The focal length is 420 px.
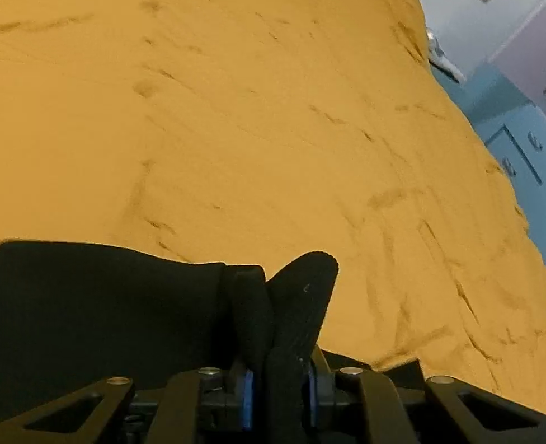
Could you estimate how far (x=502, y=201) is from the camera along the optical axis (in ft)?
2.253

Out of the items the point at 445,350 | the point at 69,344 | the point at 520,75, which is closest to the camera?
the point at 69,344

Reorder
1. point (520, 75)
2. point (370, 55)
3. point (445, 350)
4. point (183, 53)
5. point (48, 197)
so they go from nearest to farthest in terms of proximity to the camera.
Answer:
point (48, 197)
point (445, 350)
point (183, 53)
point (370, 55)
point (520, 75)

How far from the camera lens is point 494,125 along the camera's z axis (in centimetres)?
175.8

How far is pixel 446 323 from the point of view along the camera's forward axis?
0.382m

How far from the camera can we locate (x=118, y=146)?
1.067 feet

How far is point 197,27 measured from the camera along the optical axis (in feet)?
1.767

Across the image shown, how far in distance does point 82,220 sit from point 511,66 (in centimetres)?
173.5

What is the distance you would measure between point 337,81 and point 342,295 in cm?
40.9

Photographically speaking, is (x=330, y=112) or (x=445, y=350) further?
(x=330, y=112)

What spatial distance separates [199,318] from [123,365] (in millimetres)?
37

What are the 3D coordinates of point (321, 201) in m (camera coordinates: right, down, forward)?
(0.048, -0.020, 0.408)

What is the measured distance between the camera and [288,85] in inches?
21.28

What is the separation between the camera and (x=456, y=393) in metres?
0.080

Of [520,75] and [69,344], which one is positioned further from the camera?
[520,75]

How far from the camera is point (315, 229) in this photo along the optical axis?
378mm

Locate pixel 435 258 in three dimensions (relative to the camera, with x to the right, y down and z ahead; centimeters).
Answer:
(18.5, 4.0, 44.6)

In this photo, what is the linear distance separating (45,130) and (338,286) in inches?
10.99

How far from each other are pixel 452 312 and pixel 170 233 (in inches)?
11.60

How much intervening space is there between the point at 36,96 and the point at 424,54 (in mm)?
1223

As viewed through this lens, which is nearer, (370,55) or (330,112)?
(330,112)

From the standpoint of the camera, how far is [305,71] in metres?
0.597

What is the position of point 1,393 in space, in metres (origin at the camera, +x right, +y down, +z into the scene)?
(-0.109, 0.066, 0.130)
